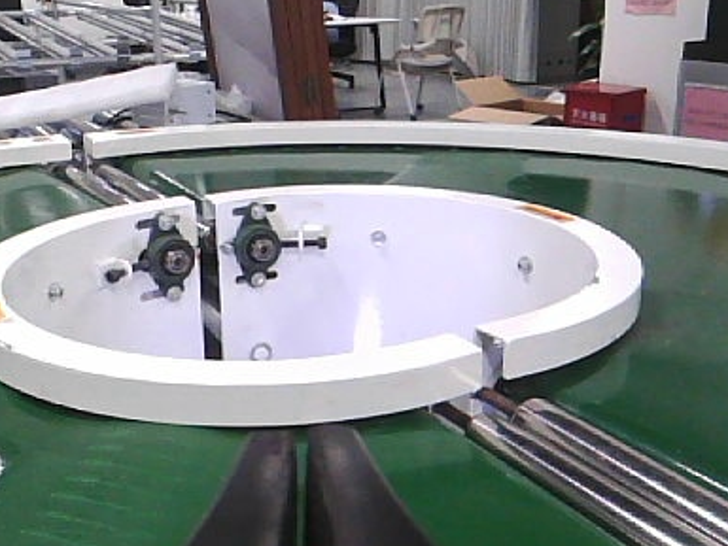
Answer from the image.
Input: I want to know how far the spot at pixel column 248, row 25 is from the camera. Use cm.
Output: 212.9
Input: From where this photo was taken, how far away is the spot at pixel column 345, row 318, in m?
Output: 1.178
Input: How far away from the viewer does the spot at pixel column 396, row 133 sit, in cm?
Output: 167.3
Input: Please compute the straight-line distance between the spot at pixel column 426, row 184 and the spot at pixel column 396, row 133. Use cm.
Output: 31.5
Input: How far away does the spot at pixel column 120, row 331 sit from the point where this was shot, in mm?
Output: 1039
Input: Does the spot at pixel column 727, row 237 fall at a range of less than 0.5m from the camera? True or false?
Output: False
